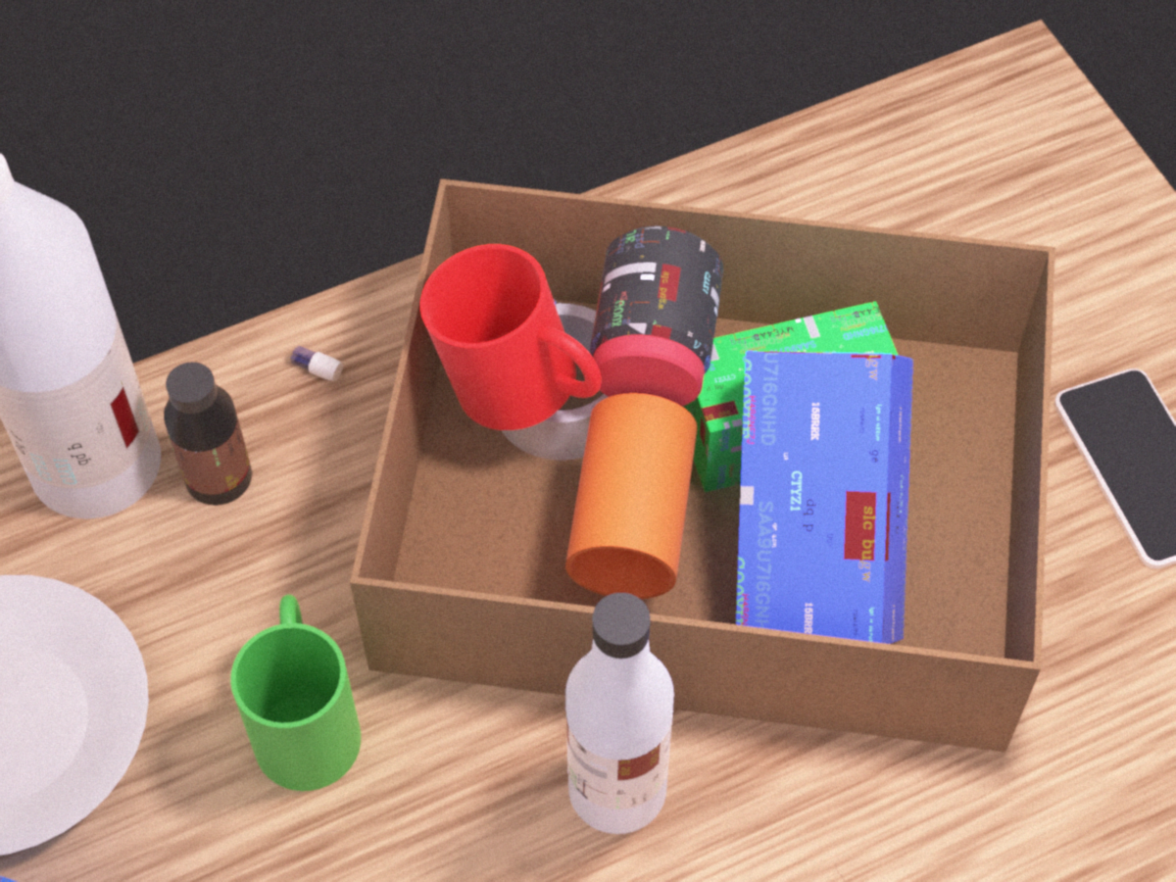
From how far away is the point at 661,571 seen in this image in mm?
1310

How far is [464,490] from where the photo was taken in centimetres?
139.8

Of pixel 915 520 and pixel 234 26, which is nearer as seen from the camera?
pixel 915 520

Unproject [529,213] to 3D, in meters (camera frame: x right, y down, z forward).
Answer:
(-0.039, -0.150, 1.397)

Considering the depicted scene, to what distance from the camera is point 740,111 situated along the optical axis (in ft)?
8.689

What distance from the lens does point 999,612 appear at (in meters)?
1.350

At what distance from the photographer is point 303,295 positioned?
250.5cm

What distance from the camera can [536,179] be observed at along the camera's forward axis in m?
2.593

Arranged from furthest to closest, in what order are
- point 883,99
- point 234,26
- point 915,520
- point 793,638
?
point 234,26 > point 883,99 > point 915,520 > point 793,638

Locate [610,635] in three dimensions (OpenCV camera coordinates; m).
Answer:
(0.011, 0.100, 1.090)

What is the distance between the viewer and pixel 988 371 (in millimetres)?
1445

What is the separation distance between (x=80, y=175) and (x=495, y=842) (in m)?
1.549

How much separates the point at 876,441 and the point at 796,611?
4.45 inches

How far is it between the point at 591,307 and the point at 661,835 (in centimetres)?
38.8

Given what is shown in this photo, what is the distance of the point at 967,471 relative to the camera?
4.607 feet

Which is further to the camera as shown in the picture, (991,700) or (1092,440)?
(1092,440)

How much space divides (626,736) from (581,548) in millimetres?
152

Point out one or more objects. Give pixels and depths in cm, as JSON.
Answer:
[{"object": "mug", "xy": [515, 362], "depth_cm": 128.9}, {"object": "bottle", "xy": [618, 721], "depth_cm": 114.8}]
